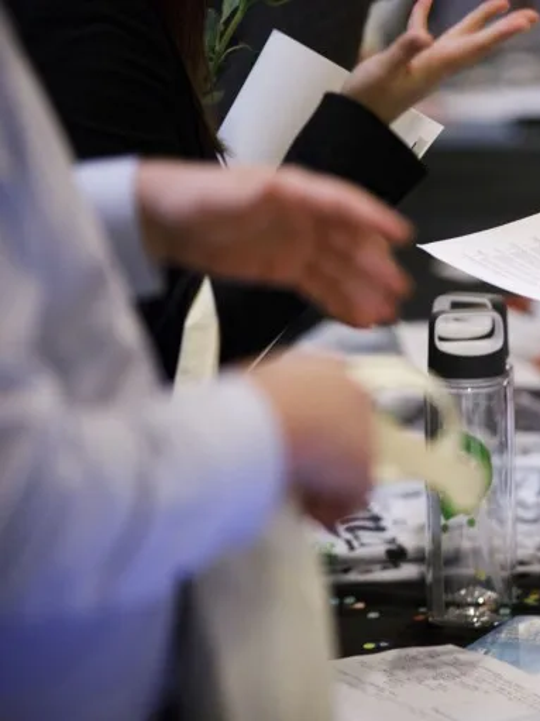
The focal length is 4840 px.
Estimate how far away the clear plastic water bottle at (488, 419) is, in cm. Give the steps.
Opposite edges: (470, 293), (470, 628)
Real size ≈ 27.4 cm
Apparent size = 628 − 293 = 335 px
Depth = focal length × real size / apparent size = 4840 × 27.4 / 335 = 395.9 cm
